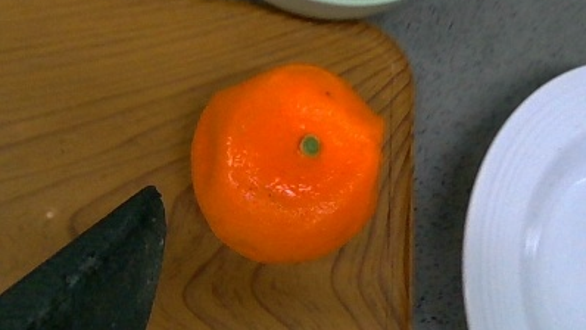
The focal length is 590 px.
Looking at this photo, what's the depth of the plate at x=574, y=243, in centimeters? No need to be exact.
29 cm

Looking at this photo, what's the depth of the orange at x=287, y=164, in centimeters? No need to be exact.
20 cm

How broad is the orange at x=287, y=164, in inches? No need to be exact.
3 in

